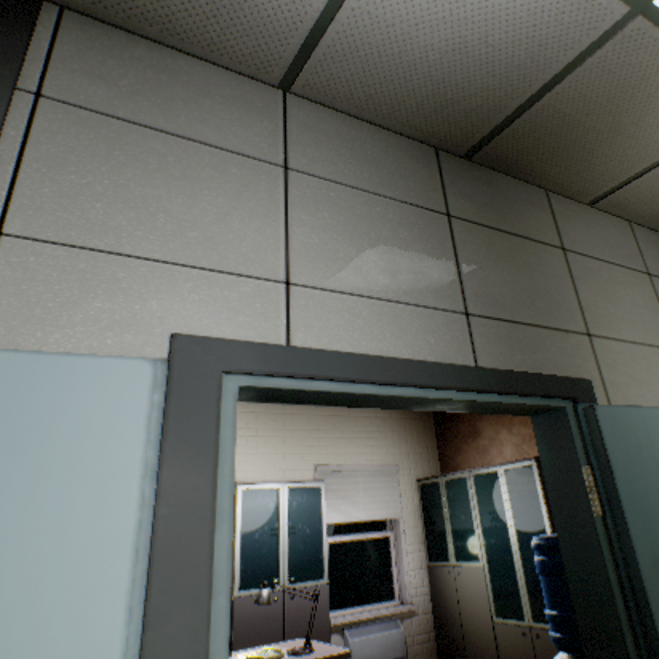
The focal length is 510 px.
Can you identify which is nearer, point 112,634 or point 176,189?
point 112,634

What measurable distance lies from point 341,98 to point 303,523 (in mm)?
5197

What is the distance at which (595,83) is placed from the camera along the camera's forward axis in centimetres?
202

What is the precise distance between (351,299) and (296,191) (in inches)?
18.2

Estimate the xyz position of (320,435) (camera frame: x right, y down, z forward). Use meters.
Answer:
(-0.09, 1.39, 7.26)

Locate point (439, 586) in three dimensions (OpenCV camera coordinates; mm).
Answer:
(1448, 3239, 7025)

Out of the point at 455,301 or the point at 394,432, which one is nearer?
the point at 455,301

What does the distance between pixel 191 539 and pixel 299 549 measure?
5.10 metres

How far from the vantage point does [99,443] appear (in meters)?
1.14

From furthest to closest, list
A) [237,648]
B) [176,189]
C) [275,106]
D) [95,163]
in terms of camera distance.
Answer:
[237,648], [275,106], [176,189], [95,163]

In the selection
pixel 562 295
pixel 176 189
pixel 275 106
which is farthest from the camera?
pixel 562 295

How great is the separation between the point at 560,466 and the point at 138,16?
7.87 ft

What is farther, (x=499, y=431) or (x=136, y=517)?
(x=499, y=431)

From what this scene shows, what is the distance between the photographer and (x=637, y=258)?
3.03 metres

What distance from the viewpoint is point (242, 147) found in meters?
1.84

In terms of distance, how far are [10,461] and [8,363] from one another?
193mm

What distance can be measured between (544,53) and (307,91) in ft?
3.18

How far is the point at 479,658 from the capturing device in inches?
249

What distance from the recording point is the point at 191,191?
168cm

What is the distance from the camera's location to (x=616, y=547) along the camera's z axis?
2.03 metres

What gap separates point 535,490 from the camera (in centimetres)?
581

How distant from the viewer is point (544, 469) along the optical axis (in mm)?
2294

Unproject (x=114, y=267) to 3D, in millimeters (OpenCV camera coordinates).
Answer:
(-602, -184, 1481)
